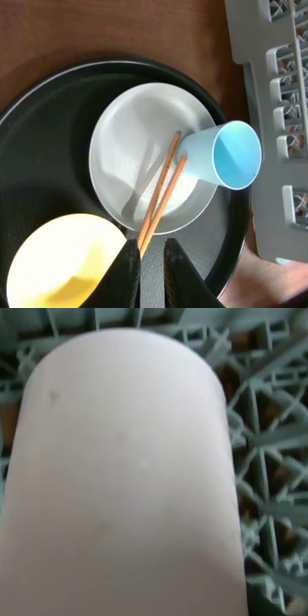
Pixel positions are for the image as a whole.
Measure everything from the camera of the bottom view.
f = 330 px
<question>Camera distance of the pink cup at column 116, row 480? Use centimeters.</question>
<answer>Looks like 7.6cm.</answer>
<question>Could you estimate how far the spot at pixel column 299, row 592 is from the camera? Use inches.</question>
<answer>Close to 10.2in.</answer>
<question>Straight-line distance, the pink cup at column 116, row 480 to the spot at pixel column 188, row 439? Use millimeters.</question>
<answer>It's about 23mm.</answer>
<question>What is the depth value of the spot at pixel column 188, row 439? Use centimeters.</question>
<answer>8.7cm from the camera.</answer>
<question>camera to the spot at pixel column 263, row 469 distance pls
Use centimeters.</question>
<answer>It's roughly 27.0cm from the lens.</answer>
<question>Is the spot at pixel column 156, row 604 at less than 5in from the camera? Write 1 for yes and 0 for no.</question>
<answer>1</answer>
